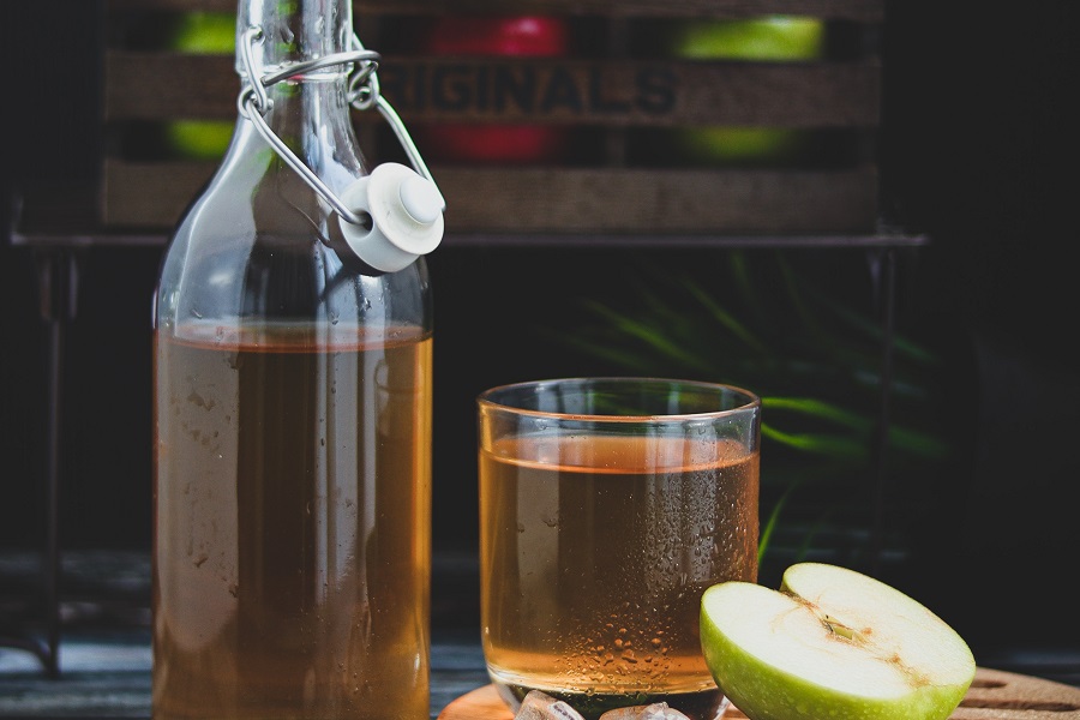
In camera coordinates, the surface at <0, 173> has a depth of 0.975 m.
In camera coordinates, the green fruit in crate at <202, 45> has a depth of 0.842 m.
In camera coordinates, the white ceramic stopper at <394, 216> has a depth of 0.603 m.
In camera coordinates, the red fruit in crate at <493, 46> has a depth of 0.842 m.
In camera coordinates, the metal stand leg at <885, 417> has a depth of 0.848 m.
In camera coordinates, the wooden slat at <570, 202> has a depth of 0.842 m.
